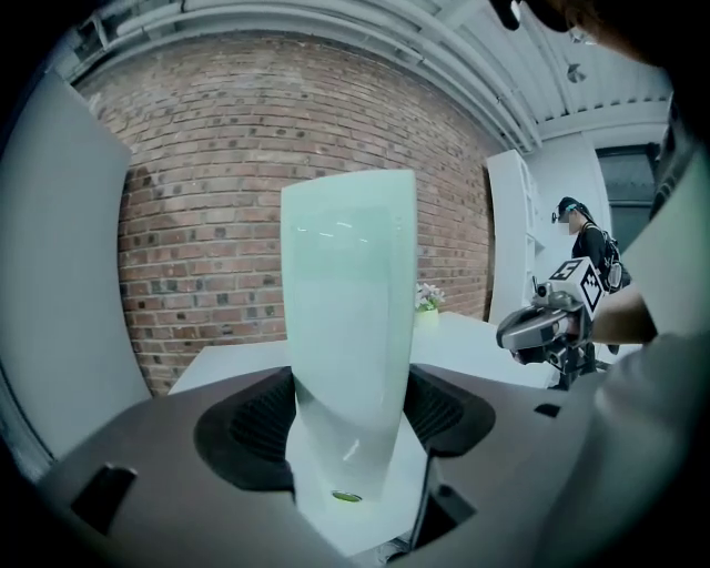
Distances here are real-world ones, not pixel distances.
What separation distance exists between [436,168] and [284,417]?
120.4 cm

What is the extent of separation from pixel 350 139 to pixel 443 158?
65.2 cm

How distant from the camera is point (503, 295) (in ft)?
3.365

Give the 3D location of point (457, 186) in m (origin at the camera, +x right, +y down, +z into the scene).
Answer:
(0.697, -0.641, 0.917)

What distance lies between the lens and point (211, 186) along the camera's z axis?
44.7cm

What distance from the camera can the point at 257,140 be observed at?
0.480 meters

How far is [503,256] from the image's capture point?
1009 millimetres

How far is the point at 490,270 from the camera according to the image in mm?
1175

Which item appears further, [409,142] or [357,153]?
[409,142]

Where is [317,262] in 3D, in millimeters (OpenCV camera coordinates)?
(-14, -8, 65)

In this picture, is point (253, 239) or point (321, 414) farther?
point (253, 239)

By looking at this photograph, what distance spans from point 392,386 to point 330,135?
86.4 centimetres

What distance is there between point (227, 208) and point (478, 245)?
1.497 metres

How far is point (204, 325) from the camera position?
0.494 meters

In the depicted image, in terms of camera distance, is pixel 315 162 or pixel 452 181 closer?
pixel 315 162

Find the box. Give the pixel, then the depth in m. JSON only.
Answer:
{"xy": [350, 287], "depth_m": 0.063}

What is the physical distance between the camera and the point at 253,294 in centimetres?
55.8

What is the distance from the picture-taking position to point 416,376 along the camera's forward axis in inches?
2.87
